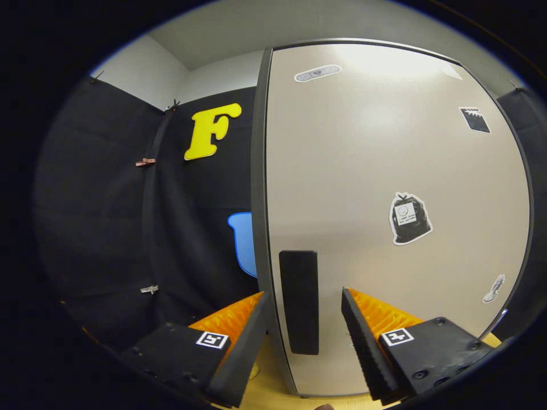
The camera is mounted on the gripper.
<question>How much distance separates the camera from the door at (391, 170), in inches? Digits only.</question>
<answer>5.8</answer>
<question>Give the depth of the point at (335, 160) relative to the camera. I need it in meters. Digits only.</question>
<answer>0.162</answer>
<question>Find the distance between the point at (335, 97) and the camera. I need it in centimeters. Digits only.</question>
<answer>16.7</answer>
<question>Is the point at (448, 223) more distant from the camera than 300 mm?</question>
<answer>Nope.</answer>
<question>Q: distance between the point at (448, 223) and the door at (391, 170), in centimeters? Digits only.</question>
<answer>9.3</answer>
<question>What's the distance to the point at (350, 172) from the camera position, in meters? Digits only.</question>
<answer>0.158</answer>
